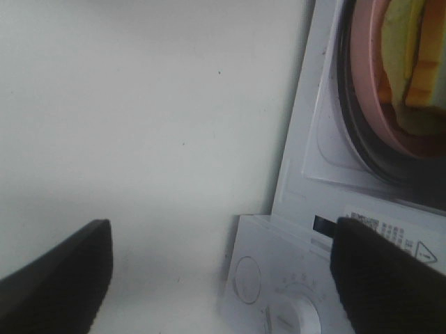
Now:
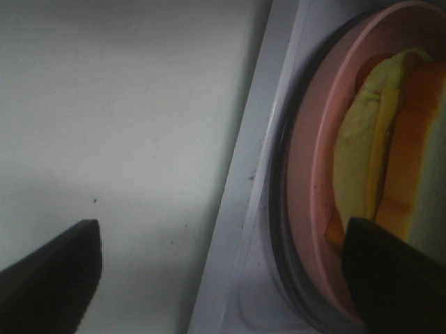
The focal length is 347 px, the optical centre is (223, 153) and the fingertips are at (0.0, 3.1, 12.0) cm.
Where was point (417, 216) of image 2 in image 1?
[441, 68]
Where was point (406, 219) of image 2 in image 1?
[434, 71]
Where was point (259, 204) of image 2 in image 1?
[329, 74]
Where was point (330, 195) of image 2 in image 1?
[380, 65]
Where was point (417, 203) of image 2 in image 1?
[441, 58]
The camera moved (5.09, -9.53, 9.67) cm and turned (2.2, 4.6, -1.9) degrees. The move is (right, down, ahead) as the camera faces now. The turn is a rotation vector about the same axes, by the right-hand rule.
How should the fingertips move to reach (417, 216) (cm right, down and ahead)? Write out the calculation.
Same point in image 1: (441, 68)
Lens distortion: small
Without the rotation = (441, 68) rotated by (-2.2, -4.6, 1.9) degrees = (405, 92)
Shift in y = 92 - 216 = -124 px
Pixels from centre = 92 - 153 = -61 px
Depth = (focal length × move down - pixels from centre × move ahead) / shift = (347 × (-9.53) - (-61) × 9.67) / (-124) = (-3306.91 - (-589.87)) / (-124) = -2717.04 / (-124) = 21.9 cm
Right of the camera ≈ 12.1 cm
Down from the camera ≈ 3.9 cm
From the fingertips = (right, down, depth) - fingertips = (12.1, 3.9, 21.9) - (0.0, 3.1, 12.0) = (12.1, 0.8, 9.9) cm
Between the fingers? no
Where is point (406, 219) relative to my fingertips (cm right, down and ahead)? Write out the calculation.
Same point in image 1: (434, 71)
Lens distortion: small
Without the rotation = (434, 71) rotated by (-2.2, -4.6, 1.9) degrees = (398, 94)
Shift in y = 94 - 219 = -125 px
Pixels from centre = 94 - 153 = -59 px
Depth = (focal length × move down - pixels from centre × move ahead) / shift = (347 × (-9.53) - (-59) × 9.67) / (-125) = (-3306.91 - (-570.53)) / (-125) = -2736.38 / (-125) = 21.9 cm
Right of the camera = (x - centre x) × depth / focal length = (406 - 223) × 21.9 / 347 = 11.5 cm
Down from the camera = (y - centre y) × depth / focal length = (219 - 153) × 21.9 / 347 = 4.2 cm
From the fingertips = (right, down, depth) - fingertips = (11.5, 4.2, 21.9) - (0.0, 3.1, 12.0) = (11.5, 1.1, 9.9) cm
Between the fingers? no
